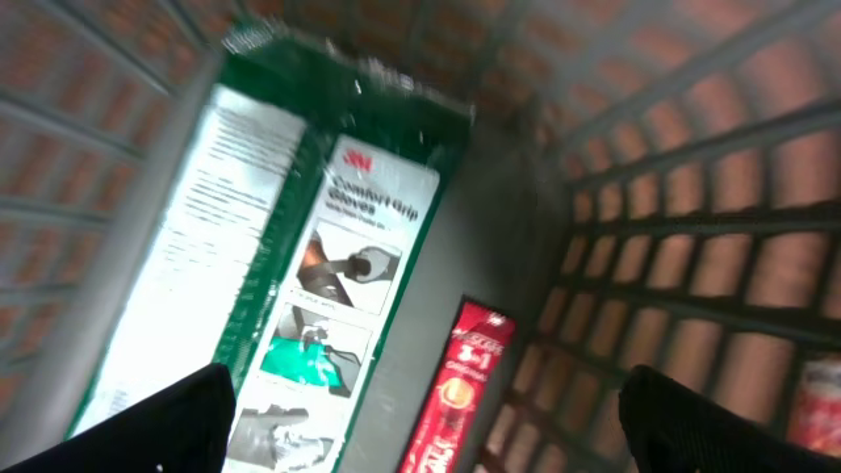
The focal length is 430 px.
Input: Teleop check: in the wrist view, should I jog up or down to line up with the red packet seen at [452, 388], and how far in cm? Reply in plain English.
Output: That's 11.8 cm down, gripper frame.
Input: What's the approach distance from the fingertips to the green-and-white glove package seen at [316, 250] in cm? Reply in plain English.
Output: 13.7 cm.
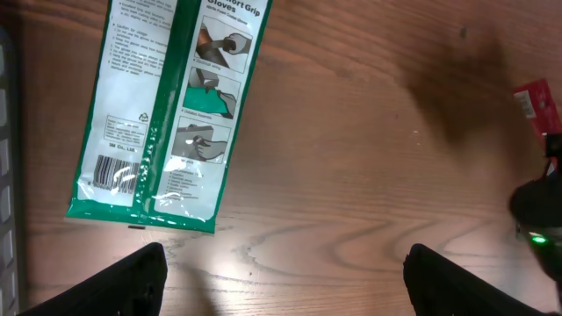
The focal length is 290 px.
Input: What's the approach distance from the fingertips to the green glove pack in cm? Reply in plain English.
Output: 18.9 cm.
